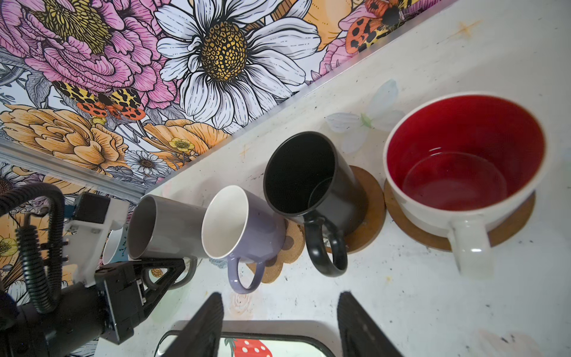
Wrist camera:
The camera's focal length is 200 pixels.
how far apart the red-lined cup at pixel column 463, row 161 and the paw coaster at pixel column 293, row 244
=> Around 203 mm.
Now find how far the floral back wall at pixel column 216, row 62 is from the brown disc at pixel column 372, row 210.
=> Around 357 mm.
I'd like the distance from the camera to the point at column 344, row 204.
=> Around 184 mm.
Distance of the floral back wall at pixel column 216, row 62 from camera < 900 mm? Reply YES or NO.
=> YES.
